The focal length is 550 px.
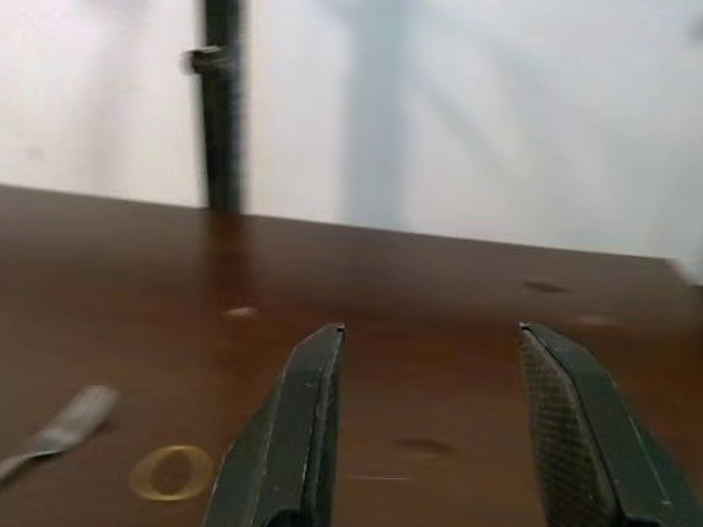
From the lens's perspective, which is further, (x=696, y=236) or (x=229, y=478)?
(x=696, y=236)

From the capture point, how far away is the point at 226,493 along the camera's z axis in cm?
7.0

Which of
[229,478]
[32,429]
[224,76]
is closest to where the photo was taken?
[229,478]

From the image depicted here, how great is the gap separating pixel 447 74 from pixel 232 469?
865 millimetres

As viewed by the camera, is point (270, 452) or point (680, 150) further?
point (680, 150)

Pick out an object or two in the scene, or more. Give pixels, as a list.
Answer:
- wall (480, 113)

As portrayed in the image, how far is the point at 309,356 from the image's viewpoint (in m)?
0.091

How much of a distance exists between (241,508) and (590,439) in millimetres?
46

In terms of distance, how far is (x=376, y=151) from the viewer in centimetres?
92.3

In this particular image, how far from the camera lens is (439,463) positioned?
0.855 feet

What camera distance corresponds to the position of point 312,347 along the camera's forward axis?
94mm

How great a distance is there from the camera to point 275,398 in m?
0.082

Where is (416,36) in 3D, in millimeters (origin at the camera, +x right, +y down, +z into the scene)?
(100, -351, 845)

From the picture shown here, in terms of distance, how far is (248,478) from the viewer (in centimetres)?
7.0

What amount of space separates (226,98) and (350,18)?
0.787 feet

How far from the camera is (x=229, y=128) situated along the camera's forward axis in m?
0.794

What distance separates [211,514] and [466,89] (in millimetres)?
872

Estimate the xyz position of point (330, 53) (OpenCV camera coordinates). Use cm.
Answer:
(-3.3, -33.3, 87.6)
